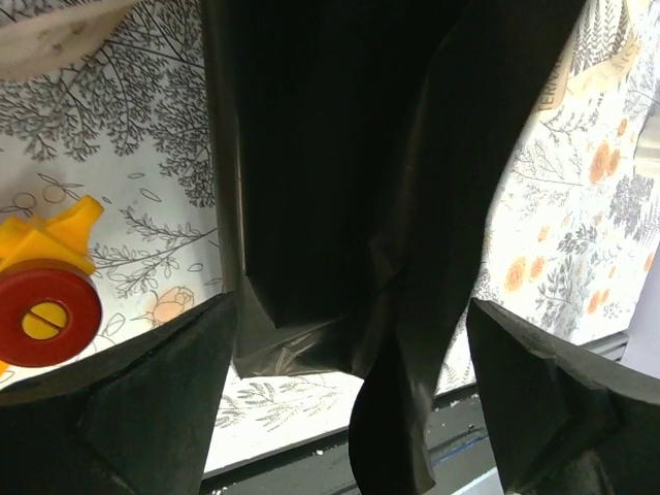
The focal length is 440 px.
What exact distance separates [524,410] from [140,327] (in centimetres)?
16.2

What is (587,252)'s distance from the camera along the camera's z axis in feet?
1.668

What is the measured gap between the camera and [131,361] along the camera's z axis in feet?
0.296

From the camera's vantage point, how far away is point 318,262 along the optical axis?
0.209 meters

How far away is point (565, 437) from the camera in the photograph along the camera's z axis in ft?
0.254

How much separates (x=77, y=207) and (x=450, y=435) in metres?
0.391

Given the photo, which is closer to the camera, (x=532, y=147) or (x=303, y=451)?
(x=303, y=451)

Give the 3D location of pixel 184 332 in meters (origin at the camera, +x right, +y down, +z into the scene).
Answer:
(-0.035, 0.021, 0.110)

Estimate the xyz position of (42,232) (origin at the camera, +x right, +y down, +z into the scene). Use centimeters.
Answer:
(-7.8, -0.4, 12.6)

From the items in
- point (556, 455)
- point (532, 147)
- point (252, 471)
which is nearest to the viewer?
point (556, 455)

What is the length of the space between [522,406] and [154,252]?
0.155 m

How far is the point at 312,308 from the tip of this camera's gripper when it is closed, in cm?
7.1

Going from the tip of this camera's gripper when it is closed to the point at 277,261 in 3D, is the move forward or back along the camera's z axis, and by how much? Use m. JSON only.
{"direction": "forward", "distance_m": 0.049}

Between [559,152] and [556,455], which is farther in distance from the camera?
[559,152]

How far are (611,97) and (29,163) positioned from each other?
488 mm

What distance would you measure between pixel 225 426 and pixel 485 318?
0.569ft

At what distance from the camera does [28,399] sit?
6.6 centimetres

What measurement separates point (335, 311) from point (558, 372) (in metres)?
0.148

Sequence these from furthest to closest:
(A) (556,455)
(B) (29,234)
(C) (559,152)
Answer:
(C) (559,152) → (B) (29,234) → (A) (556,455)

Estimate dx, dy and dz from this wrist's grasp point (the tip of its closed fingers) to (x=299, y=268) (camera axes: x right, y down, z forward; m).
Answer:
(-0.021, -0.011, 0.057)

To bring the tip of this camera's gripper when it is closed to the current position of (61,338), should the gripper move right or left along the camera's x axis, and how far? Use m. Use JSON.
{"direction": "left", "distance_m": 0.079}

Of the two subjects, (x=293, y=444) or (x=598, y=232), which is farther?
(x=598, y=232)

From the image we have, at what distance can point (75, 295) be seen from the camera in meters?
0.121

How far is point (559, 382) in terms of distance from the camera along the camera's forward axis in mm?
80

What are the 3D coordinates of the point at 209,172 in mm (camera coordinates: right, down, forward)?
(-52, -33, 197)

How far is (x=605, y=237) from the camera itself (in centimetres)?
53.5

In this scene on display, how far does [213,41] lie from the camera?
166 millimetres
